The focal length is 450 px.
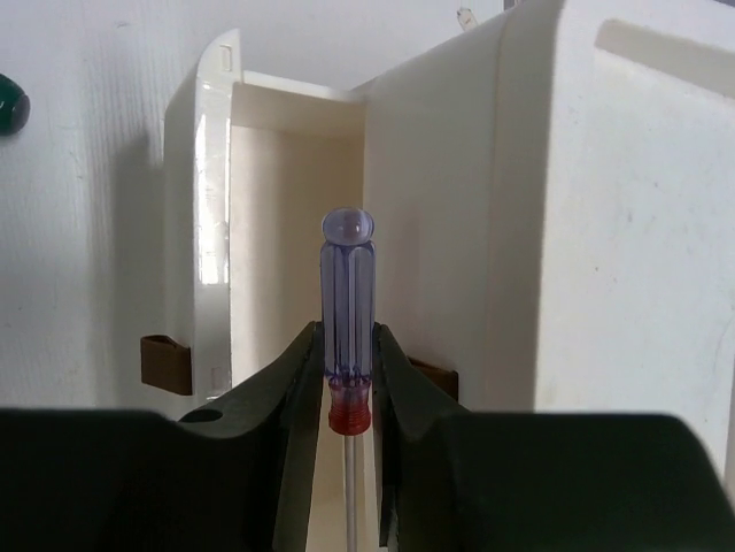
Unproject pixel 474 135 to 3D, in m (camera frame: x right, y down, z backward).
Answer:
(0.035, -0.048, -0.145)

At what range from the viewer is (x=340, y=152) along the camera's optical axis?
0.274 meters

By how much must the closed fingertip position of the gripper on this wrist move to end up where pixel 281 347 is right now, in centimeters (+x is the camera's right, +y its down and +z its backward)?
(-4.5, 2.2, -11.8)

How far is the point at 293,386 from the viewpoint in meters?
0.093

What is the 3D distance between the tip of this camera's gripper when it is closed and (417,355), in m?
0.041

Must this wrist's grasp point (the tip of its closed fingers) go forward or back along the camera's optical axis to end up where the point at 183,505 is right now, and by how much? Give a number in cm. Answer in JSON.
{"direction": "back", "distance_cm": 10.4}

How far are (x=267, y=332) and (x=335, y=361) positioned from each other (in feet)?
0.422

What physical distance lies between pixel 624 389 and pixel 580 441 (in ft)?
0.547

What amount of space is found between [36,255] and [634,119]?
311mm

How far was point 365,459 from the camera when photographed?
17.7 cm

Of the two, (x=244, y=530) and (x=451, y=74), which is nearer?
(x=244, y=530)

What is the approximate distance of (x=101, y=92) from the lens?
27.2 cm

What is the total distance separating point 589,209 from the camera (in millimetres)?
148

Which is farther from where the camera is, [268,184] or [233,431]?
[268,184]

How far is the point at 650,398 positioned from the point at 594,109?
0.398 ft

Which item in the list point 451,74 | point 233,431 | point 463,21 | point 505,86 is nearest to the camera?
point 233,431

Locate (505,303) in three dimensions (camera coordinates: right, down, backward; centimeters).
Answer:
(4.2, 0.6, -13.8)

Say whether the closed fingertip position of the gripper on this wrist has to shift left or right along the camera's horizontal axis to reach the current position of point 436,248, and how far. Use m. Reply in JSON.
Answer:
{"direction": "right", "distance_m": 0.032}

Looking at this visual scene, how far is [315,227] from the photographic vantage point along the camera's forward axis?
27.3 cm

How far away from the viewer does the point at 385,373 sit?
0.328 ft

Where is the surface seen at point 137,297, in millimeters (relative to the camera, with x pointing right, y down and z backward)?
(-152, 9, -294)

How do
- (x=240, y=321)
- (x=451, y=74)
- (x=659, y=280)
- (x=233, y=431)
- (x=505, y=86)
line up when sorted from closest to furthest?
(x=233, y=431) → (x=505, y=86) → (x=451, y=74) → (x=659, y=280) → (x=240, y=321)

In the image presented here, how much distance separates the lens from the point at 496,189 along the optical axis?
0.138m

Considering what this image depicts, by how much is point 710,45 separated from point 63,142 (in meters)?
0.320

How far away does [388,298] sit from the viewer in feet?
0.635

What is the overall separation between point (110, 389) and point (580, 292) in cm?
28.5

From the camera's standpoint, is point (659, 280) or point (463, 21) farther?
point (463, 21)
